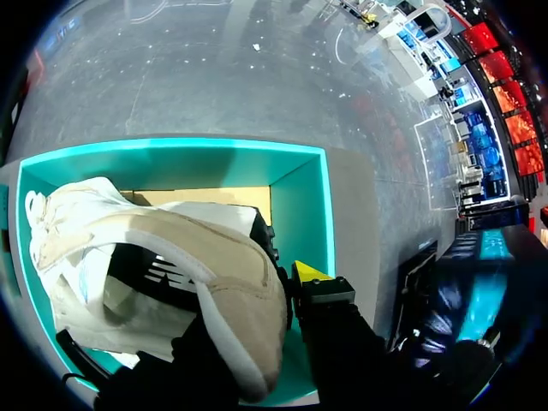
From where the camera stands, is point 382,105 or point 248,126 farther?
point 382,105

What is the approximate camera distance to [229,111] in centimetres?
108.0

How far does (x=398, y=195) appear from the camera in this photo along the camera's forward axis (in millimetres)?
1660

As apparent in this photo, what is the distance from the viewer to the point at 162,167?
0.483 ft

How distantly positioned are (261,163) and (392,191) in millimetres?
1882

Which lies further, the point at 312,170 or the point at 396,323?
the point at 396,323

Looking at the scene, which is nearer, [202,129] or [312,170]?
[312,170]

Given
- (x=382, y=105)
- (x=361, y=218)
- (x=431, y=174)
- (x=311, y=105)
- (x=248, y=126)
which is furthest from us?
(x=431, y=174)

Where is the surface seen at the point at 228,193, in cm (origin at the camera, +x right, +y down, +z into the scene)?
(-7.2, -0.6, 25.8)

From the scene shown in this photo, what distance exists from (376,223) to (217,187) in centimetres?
36.3

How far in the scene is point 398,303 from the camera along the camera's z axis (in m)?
1.555

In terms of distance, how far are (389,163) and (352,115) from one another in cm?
65.2

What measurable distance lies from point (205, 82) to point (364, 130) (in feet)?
4.842

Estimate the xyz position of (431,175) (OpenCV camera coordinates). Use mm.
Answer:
(2654, -384, 2283)

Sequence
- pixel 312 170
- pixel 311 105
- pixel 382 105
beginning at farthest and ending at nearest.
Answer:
pixel 382 105, pixel 311 105, pixel 312 170

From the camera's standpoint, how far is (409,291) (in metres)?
1.615

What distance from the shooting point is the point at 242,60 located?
1175 millimetres

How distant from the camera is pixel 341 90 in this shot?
1.555 meters

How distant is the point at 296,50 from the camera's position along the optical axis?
143.4 centimetres

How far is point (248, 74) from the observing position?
3.855ft

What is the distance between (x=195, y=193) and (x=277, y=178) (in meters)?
0.118

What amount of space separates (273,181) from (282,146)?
10.8 centimetres

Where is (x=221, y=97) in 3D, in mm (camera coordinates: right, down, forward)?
(-388, -686, 1068)
